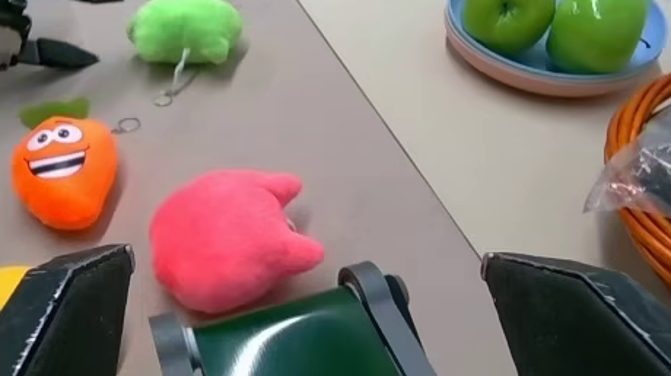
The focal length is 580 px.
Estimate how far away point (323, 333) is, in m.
0.264
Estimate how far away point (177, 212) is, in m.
0.336
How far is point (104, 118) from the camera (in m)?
0.453
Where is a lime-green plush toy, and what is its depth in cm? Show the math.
Position in the image: (194, 26)
Opposite edges: (127, 28), (241, 28)
Apparent span = 241 − 127 = 114 px
True span ≈ 9.6 cm
Distance = focal length × true span ÷ apparent span = 580 × 9.6 ÷ 114 = 48.8 cm
